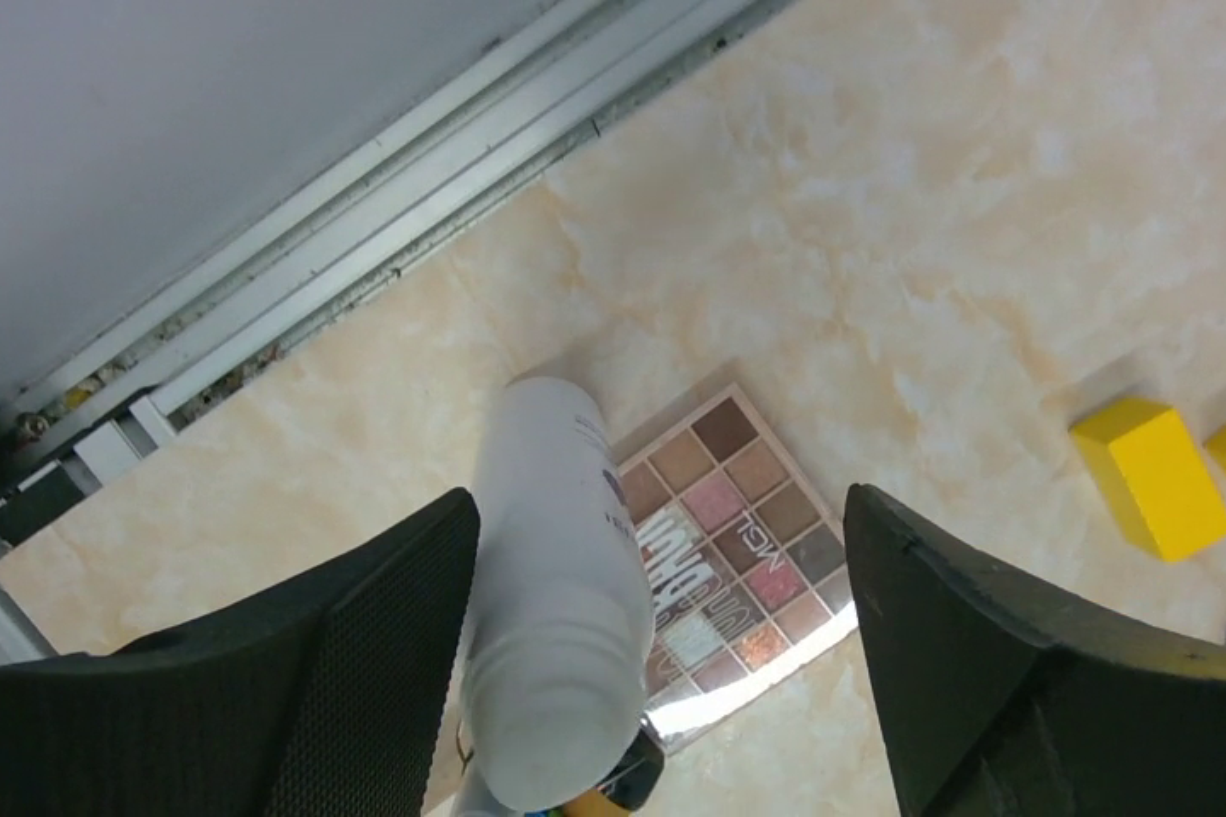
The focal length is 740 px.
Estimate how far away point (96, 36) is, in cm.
16.6
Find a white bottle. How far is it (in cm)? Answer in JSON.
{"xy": [561, 613], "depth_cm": 12.3}
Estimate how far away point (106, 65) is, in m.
0.177
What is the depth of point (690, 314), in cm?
26.1
